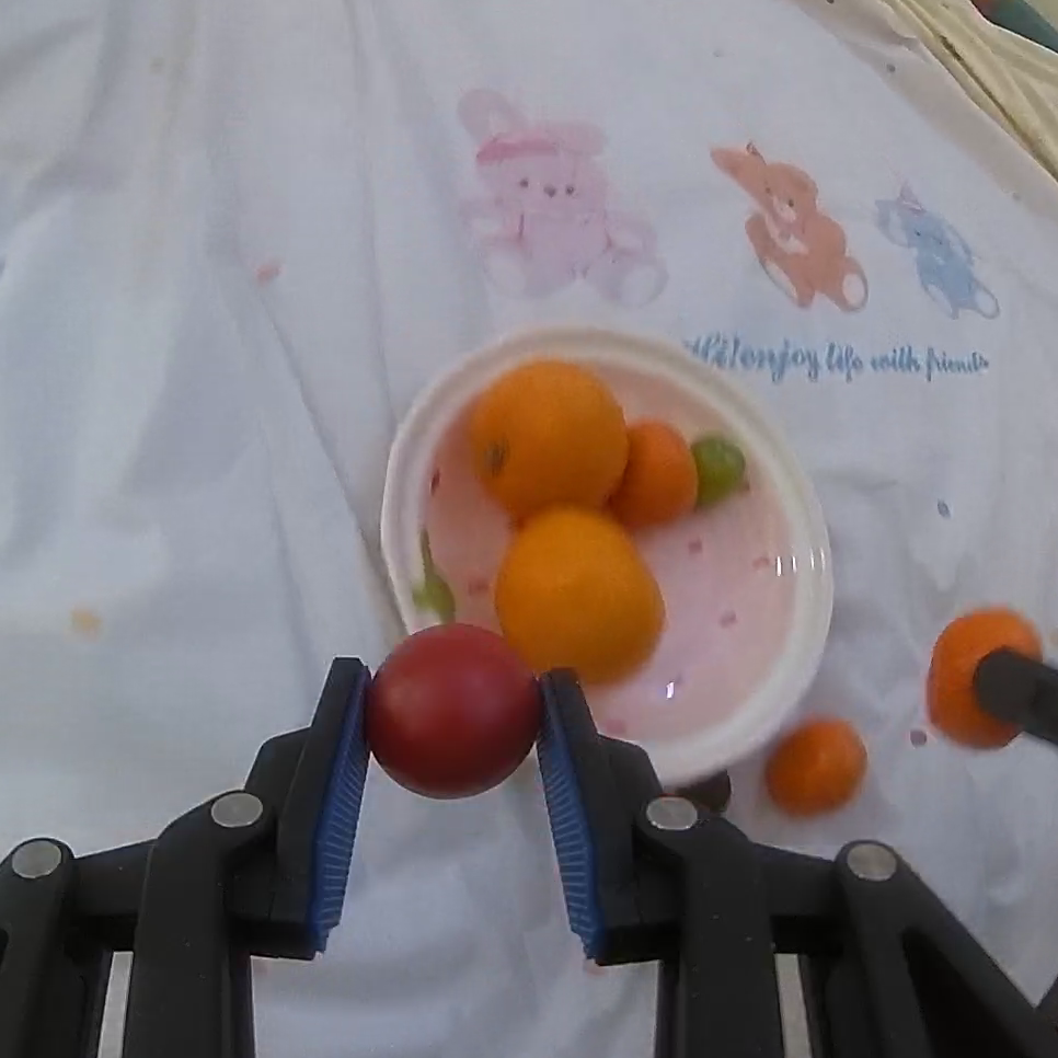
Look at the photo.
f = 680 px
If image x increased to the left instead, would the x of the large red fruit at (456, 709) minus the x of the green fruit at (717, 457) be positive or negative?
Positive.
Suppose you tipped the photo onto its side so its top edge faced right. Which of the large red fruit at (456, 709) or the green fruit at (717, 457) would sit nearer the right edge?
The green fruit.
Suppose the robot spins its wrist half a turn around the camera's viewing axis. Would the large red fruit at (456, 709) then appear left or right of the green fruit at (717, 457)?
Right.
